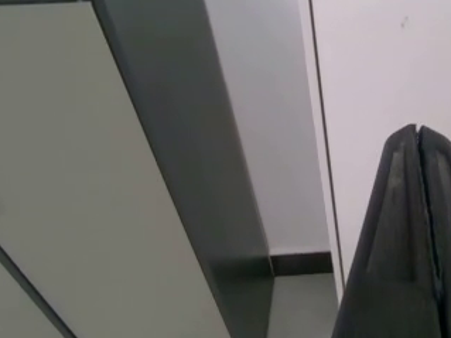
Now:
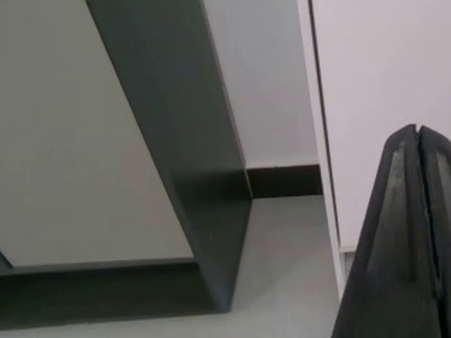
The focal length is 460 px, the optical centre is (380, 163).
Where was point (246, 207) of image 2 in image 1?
[270, 286]
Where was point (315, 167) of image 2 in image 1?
[327, 248]
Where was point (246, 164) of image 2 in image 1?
[270, 251]
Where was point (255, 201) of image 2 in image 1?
[276, 280]
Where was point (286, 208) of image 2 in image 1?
[303, 286]
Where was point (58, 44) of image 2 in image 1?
[152, 231]
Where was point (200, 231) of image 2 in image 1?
[241, 331]
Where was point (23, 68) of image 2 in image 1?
[125, 244]
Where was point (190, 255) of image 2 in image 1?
out of view
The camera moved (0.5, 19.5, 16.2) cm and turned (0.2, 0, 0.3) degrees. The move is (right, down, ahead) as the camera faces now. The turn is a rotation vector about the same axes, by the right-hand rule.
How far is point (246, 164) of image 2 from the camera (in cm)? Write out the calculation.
In image 1: (270, 251)
Lens distortion: small
Without the rotation = (270, 251) rotated by (-0.2, 0, -0.3) degrees = (270, 253)
Parallax in y = 253 - 164 = 89 px
Pixels from centre = 253 - 163 = 90 px
Depth = (focal length × move down - pixels from centre × move ahead) / parallax = (460 × 19.5 - 90 × 16.2) / 89 = (8970 - 1458) / 89 = 7512 / 89 = 84.4 cm
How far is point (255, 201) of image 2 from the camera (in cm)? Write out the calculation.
In image 1: (276, 280)
Lens distortion: small
Without the rotation = (276, 280) rotated by (-0.2, 0, -0.3) degrees = (277, 282)
Parallax in y = 282 - 201 = 81 px
Pixels from centre = 282 - 163 = 119 px
Depth = (focal length × move down - pixels from centre × move ahead) / parallax = (460 × 19.5 - 119 × 16.2) / 81 = (8970 - 1927.8) / 81 = 7042.2 / 81 = 86.9 cm
